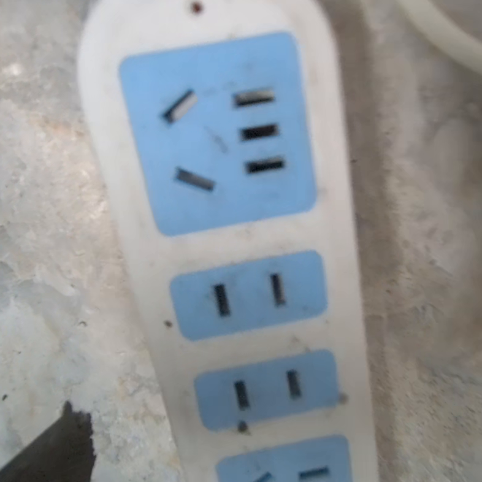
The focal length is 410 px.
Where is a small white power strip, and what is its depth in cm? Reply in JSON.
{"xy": [207, 48], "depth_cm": 7.7}
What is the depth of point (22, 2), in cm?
9.7
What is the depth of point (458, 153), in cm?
11.8
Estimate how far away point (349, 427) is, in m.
0.105
